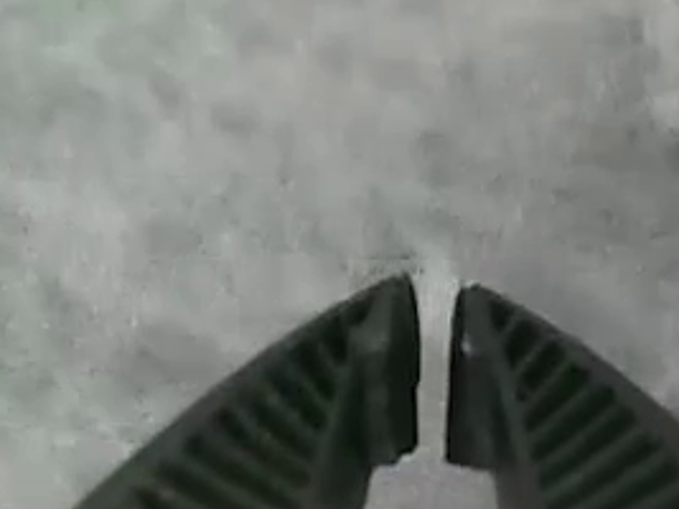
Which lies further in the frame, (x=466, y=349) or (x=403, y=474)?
(x=403, y=474)

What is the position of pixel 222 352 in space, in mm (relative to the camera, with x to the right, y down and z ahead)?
(-17, 15, 183)

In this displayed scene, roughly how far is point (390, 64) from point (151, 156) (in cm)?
3.9

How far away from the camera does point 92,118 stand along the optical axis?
0.583 feet

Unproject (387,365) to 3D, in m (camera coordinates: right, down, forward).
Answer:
(0.005, 0.011, 0.121)

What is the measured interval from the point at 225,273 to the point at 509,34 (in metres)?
0.058

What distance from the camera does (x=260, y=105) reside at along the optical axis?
179 millimetres

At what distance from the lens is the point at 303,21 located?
0.178 metres

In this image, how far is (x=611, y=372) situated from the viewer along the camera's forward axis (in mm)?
116

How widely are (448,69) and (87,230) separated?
60 millimetres

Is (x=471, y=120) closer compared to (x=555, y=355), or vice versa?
(x=555, y=355)

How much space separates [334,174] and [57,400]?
52 millimetres

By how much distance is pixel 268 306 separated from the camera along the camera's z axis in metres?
0.183

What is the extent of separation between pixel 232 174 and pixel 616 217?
6.2cm

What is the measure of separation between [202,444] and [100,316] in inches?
3.02

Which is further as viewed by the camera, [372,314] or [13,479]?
[13,479]

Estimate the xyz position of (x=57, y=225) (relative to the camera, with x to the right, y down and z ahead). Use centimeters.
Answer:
(-4.1, -0.5, 17.9)

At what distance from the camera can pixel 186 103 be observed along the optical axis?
0.179 metres

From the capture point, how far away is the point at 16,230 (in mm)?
179

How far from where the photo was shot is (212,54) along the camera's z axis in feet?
0.584

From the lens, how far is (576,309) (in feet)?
0.615
